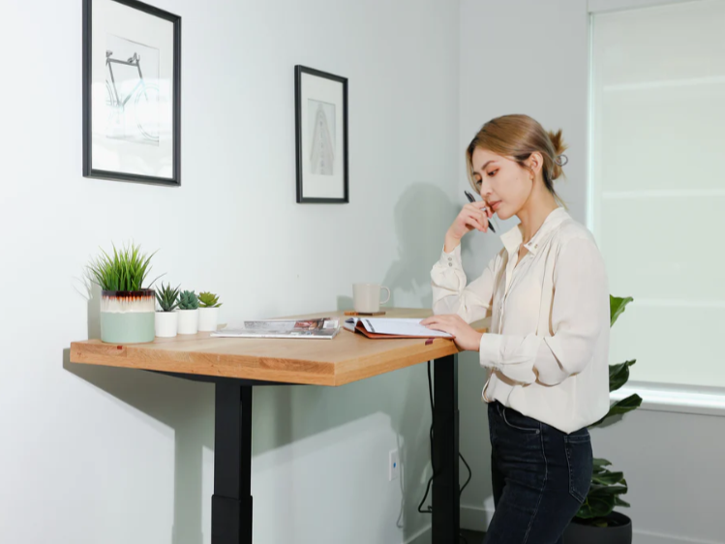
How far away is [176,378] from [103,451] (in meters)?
0.26

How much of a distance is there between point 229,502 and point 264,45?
4.18 feet

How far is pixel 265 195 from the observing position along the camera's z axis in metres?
2.04

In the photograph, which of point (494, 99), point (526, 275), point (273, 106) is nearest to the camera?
point (526, 275)

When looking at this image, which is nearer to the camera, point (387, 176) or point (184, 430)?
point (184, 430)

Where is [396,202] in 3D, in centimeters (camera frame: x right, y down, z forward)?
(13, -26, 277)

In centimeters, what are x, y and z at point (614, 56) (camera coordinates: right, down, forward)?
(104, -89, 302)

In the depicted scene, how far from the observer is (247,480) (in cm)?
133

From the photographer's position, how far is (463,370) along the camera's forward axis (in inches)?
128

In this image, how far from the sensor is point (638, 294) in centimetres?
299

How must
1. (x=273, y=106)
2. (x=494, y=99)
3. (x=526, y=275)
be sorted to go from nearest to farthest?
(x=526, y=275) < (x=273, y=106) < (x=494, y=99)

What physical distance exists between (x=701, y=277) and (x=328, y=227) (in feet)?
5.07

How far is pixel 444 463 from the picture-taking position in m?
2.04

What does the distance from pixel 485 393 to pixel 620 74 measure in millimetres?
1911

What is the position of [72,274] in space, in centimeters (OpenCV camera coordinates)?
(-59, 0, 148)

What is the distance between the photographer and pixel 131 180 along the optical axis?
159cm

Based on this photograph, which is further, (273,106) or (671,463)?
(671,463)

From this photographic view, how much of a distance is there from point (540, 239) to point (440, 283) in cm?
41

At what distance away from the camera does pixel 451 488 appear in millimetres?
2053

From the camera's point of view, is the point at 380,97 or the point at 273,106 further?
the point at 380,97

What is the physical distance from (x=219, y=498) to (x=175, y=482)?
47 cm

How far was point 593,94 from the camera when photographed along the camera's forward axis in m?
3.06

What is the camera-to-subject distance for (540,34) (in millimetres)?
3102
